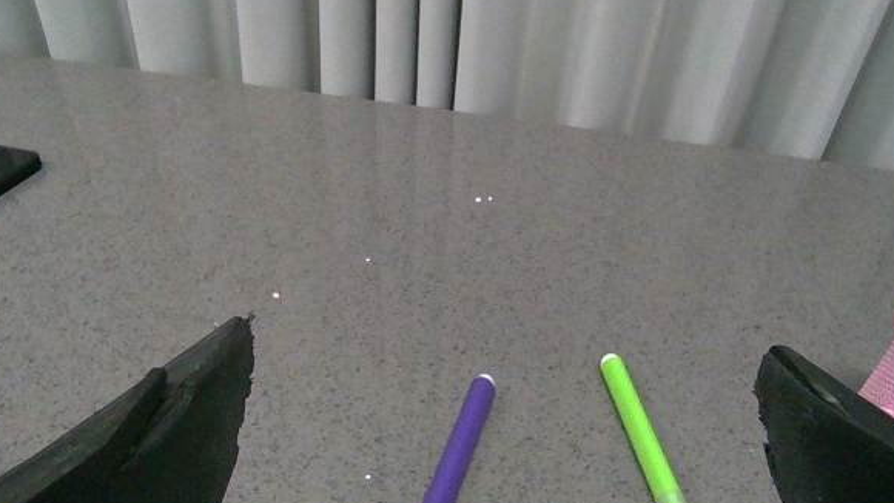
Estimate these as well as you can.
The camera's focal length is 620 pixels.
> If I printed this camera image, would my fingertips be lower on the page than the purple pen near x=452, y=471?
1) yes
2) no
2)
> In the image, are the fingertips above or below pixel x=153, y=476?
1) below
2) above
2)
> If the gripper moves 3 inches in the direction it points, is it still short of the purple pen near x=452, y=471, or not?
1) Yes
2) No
1)
